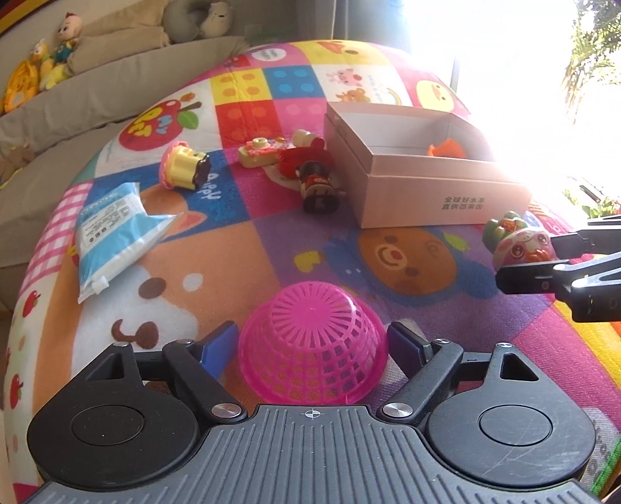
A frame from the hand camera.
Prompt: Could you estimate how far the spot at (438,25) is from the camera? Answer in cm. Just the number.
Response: 209.9

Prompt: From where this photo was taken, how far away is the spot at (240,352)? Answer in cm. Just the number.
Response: 12.9

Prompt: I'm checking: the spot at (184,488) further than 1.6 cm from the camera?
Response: yes

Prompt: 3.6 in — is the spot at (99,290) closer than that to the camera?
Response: no

